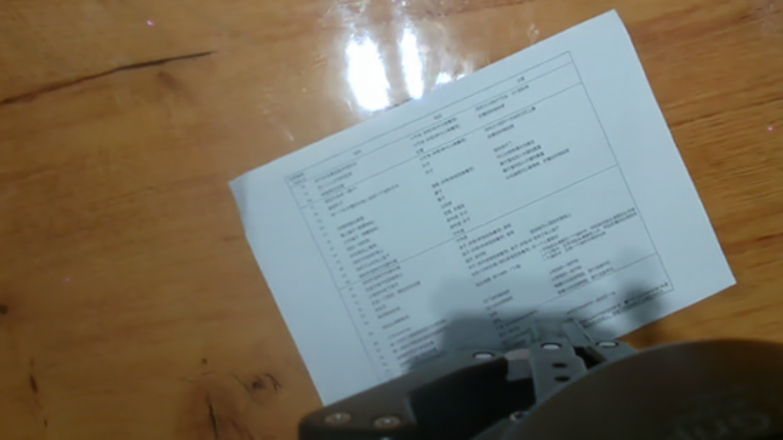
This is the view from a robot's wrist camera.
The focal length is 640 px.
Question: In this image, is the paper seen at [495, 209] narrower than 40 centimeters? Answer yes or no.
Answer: Yes.

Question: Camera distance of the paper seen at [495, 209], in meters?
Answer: 0.453 meters.

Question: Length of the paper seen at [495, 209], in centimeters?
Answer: 29.9 centimeters.

